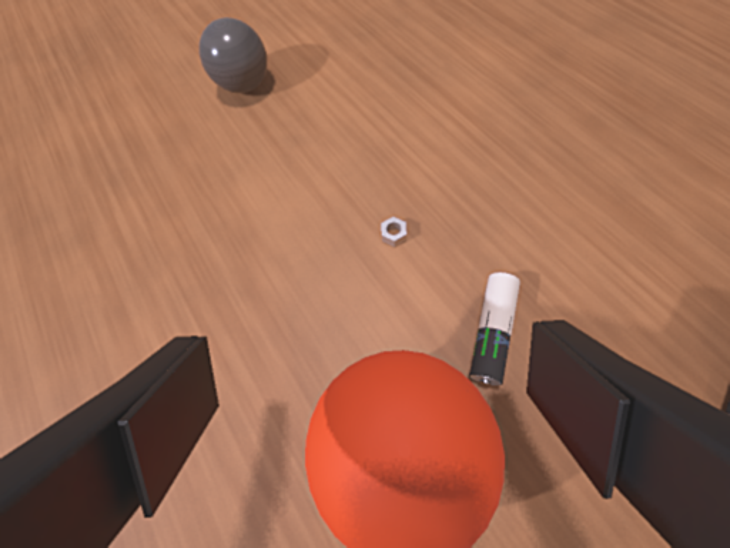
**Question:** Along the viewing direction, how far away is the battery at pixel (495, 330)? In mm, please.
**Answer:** Approximately 160 millimetres.

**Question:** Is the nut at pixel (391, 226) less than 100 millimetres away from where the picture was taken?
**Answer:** No.

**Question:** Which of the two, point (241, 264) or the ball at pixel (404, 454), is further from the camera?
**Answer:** Point (241, 264).

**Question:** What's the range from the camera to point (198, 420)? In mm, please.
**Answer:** Approximately 92 millimetres.

